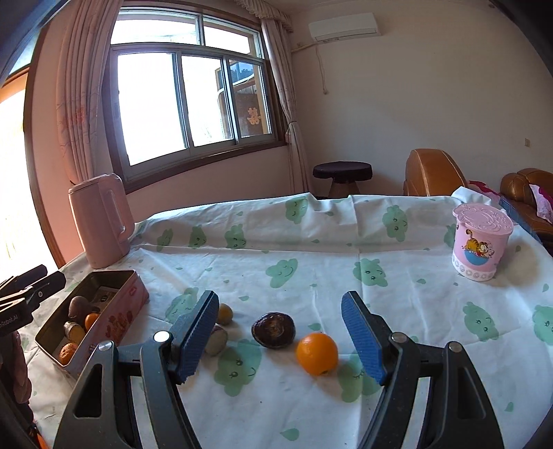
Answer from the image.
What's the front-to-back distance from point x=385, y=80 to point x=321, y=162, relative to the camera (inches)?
31.9 inches

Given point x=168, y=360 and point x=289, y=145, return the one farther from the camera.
point x=289, y=145

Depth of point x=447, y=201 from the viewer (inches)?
11.8 inches

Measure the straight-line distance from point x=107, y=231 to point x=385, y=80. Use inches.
100.7 inches

